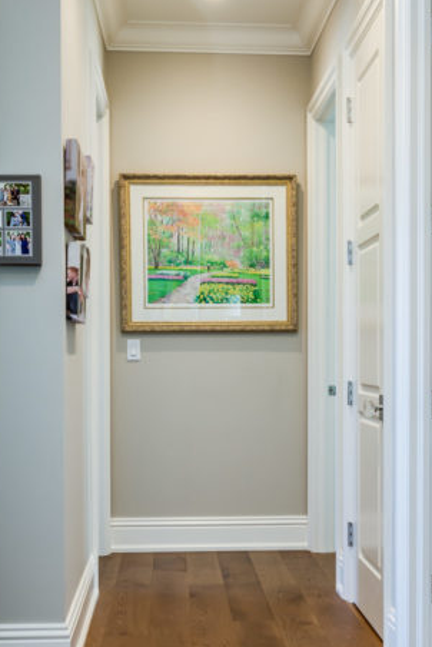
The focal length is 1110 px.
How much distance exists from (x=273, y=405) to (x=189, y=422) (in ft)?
1.52

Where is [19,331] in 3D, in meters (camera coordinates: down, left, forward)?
(0.03, 0.62, 3.58)

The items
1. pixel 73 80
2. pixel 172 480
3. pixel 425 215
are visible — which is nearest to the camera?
pixel 425 215

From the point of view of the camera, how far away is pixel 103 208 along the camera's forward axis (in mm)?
5617

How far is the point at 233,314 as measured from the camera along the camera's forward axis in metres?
5.99

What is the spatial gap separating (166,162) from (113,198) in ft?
1.11

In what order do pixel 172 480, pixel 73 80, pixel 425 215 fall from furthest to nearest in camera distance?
pixel 172 480
pixel 73 80
pixel 425 215

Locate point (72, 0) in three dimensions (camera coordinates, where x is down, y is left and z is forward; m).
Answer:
(-1.10, 0.49, 4.01)

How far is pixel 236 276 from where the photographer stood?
601 cm

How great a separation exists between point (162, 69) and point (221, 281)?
1.14 metres

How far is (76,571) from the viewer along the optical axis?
3991mm

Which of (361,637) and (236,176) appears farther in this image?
(236,176)

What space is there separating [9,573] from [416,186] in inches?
69.9

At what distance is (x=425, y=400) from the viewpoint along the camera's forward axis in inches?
133

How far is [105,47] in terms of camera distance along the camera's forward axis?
5934mm

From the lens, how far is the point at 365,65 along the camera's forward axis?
430cm

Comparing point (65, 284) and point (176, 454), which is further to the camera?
point (176, 454)

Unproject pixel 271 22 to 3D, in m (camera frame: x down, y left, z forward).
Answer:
(-1.52, -0.29, 5.89)

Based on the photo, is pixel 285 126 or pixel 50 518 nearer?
pixel 50 518

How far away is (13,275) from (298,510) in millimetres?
2855

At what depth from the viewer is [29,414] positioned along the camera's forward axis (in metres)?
3.59

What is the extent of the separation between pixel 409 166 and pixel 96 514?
2.45 metres

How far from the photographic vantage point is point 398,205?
3.59 m
